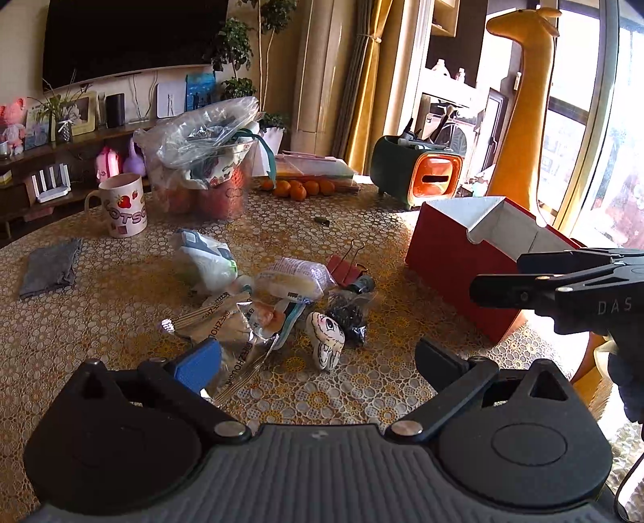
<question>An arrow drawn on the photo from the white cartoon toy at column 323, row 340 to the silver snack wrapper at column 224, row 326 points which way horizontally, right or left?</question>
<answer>Left.</answer>
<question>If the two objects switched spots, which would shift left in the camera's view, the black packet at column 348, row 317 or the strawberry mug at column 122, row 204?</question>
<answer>The black packet.</answer>
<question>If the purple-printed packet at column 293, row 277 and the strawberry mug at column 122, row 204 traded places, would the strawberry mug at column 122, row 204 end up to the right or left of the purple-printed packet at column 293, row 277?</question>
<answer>Right.</answer>
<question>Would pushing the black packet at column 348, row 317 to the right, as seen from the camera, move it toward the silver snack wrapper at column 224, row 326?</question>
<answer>No.</answer>
